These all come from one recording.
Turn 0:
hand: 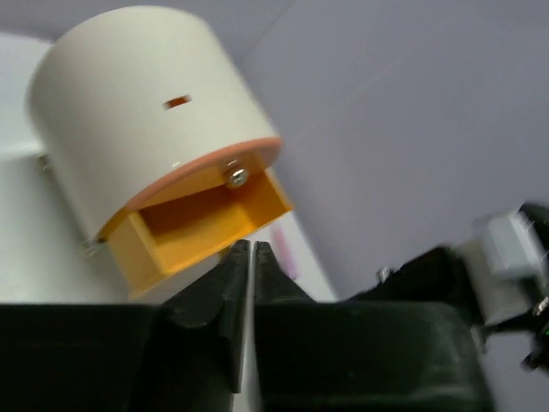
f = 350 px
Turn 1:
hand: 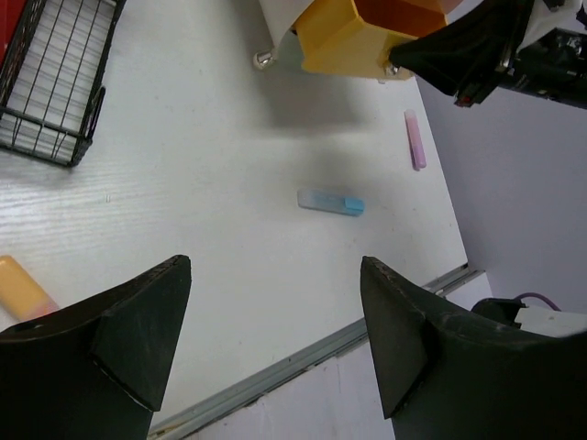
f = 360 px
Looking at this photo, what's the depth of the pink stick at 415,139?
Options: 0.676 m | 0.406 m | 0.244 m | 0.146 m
0.676 m
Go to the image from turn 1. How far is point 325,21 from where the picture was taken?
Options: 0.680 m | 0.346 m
0.346 m
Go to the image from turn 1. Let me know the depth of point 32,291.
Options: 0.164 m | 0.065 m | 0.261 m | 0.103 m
0.261 m
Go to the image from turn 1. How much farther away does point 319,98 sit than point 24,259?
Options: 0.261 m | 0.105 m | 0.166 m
0.261 m
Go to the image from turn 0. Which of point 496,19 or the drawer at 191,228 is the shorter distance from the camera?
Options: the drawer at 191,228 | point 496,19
the drawer at 191,228
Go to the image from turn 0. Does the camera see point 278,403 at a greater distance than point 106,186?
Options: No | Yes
No
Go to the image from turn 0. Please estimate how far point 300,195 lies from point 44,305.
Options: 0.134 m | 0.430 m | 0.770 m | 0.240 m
0.770 m
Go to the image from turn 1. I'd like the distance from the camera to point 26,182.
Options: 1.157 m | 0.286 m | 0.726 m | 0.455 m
0.286 m
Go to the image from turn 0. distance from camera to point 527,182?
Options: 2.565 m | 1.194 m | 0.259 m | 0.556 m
0.556 m
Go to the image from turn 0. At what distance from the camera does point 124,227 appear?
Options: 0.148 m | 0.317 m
0.317 m
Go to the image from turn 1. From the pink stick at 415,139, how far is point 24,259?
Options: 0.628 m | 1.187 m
0.628 m
